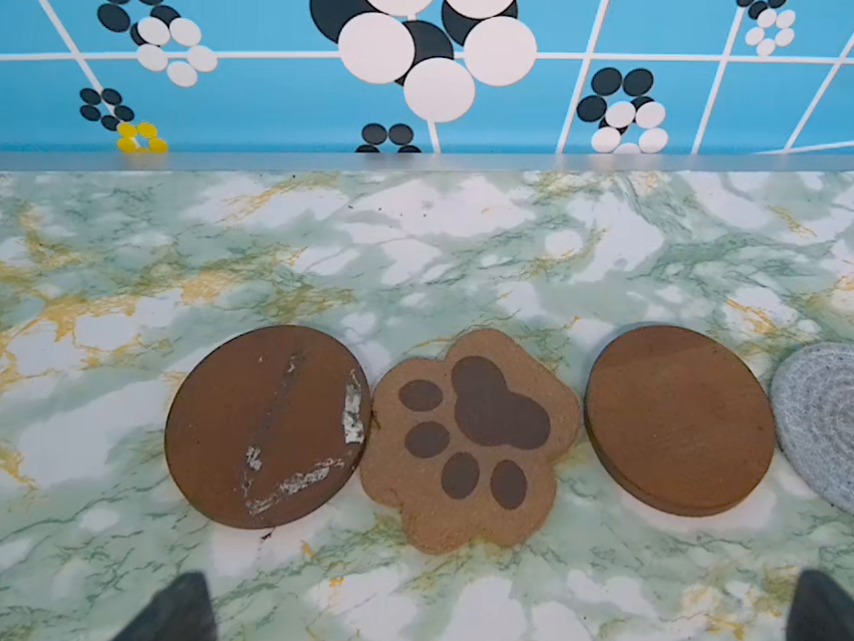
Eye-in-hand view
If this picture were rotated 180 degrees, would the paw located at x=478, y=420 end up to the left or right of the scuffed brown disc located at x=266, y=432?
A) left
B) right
A
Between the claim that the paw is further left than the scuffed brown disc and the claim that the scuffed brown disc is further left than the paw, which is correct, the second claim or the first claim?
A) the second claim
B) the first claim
A
